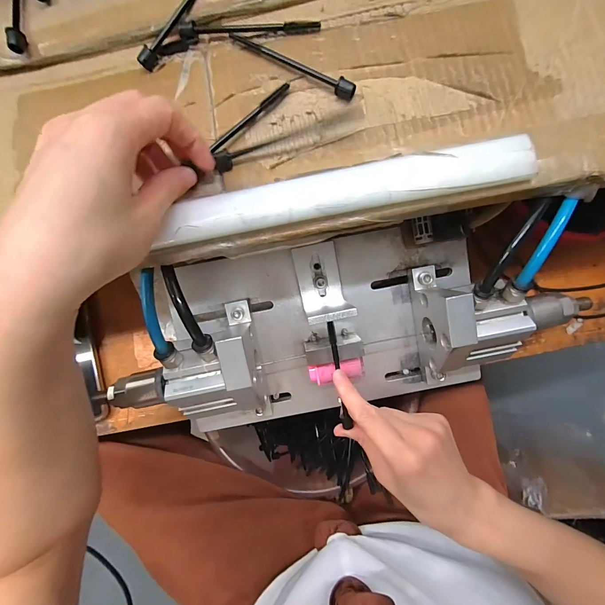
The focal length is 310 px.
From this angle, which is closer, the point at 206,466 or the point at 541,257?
the point at 541,257

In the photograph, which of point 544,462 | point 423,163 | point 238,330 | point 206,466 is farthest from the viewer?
point 544,462

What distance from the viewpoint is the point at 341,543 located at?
33.5 centimetres

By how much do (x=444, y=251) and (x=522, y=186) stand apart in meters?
0.09

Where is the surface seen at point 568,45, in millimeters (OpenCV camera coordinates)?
(175, -169, 202)

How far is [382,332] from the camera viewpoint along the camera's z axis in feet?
0.95

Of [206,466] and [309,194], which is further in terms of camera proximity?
[206,466]

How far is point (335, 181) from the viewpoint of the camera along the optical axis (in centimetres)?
18.7

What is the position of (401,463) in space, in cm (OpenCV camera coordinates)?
(6.7, 11.0, 21.0)

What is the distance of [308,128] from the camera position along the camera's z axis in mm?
208

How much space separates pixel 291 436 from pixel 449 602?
27.3 centimetres

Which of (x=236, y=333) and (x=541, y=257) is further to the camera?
(x=236, y=333)

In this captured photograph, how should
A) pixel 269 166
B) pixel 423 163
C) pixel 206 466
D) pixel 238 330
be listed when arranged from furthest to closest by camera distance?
pixel 206 466 → pixel 238 330 → pixel 269 166 → pixel 423 163

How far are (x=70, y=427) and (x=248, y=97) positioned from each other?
24.8 centimetres

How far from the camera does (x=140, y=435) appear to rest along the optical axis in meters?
0.41

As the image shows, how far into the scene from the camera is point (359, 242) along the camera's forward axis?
27.8 cm

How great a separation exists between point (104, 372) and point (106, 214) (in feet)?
0.86

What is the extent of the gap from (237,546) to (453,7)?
55.3cm

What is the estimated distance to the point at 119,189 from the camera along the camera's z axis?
0.460 ft

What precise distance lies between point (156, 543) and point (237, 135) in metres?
0.45

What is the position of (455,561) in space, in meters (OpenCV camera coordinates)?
(0.166, 0.281, 0.333)

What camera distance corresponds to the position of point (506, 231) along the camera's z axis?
317mm

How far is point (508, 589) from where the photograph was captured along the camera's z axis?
31.8cm
